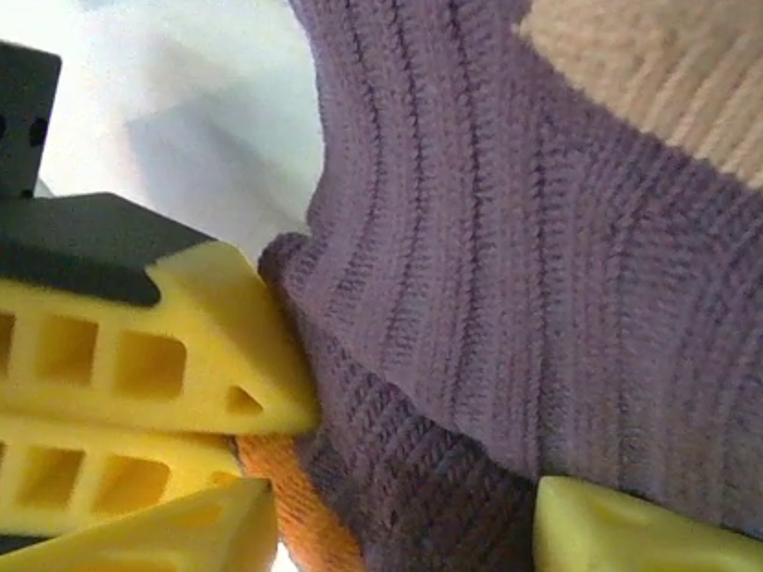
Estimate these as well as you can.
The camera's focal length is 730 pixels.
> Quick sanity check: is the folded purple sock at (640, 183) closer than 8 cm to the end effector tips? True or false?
True
